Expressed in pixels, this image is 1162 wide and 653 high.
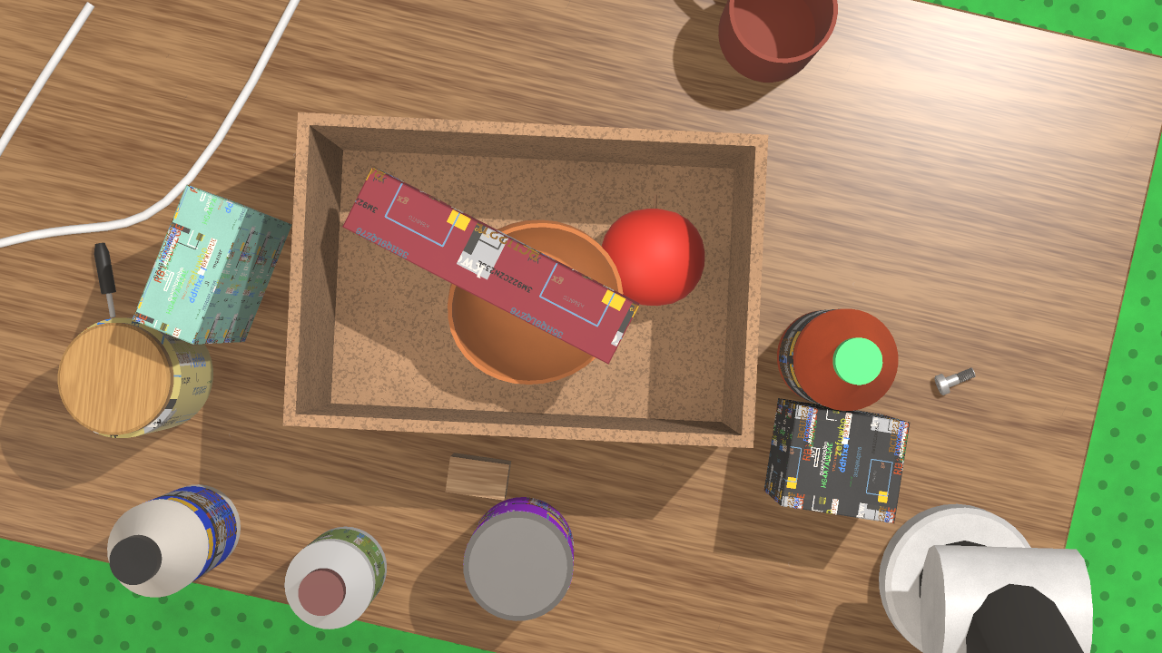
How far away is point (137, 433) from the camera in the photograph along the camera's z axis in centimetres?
123.0

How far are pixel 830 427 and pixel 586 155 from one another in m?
0.256

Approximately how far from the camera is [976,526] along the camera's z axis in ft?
4.301

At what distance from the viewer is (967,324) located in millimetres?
1346

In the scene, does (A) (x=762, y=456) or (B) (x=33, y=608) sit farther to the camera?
(B) (x=33, y=608)

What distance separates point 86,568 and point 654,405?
1063mm

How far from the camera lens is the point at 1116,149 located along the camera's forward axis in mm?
1346

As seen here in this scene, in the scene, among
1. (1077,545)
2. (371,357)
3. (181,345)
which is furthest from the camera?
(1077,545)

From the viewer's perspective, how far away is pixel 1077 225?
1.346m

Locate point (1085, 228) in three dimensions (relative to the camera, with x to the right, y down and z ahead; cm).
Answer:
(36.8, -7.2, 134.6)

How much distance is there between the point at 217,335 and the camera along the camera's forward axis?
1233 millimetres

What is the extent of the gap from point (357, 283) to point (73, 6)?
0.948 feet

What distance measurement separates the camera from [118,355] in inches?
47.71

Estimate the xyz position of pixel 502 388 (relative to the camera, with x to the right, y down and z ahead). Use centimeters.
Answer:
(-5.7, 4.5, 134.3)

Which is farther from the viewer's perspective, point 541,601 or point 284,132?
point 284,132

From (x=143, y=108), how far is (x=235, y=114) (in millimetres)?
68

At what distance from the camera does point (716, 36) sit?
134.6cm

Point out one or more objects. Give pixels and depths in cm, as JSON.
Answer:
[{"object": "block", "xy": [477, 476], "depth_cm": 130.7}, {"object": "jar", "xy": [132, 378], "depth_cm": 121.2}]
